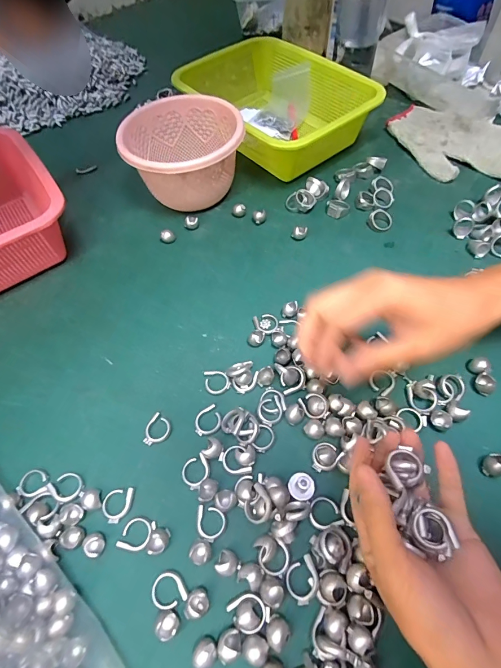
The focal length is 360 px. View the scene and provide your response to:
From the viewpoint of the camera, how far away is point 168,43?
1.000 m

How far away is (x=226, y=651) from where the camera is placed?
0.232 metres

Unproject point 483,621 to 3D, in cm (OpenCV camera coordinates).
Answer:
(12.0, 14.7, 18.5)

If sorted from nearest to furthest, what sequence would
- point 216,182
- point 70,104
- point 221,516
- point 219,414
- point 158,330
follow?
point 221,516 → point 219,414 → point 158,330 → point 216,182 → point 70,104

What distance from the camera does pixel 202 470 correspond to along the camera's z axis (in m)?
0.300

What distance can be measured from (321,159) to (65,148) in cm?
40.8

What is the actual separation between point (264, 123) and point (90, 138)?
28.7 cm

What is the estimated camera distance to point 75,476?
0.305 meters

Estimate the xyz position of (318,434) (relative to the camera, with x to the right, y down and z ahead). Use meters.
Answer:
(0.057, 0.085, 0.304)

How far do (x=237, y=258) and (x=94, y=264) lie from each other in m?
0.174

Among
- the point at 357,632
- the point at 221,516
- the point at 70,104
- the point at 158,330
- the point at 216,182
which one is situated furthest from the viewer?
the point at 70,104

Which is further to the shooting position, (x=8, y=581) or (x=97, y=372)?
(x=97, y=372)

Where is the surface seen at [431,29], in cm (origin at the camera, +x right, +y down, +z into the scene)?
(28.9, -48.6, 57.4)

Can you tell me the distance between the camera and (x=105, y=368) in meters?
0.357

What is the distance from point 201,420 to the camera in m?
0.324

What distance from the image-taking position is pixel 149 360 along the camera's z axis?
0.361 meters

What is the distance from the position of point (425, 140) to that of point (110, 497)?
0.593 m

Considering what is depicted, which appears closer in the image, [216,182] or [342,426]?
[342,426]

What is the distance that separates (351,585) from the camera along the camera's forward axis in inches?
9.60

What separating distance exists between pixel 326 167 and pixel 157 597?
1.719ft

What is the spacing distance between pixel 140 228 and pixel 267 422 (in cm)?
30.9

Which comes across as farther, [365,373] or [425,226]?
[425,226]

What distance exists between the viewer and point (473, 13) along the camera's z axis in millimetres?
1737
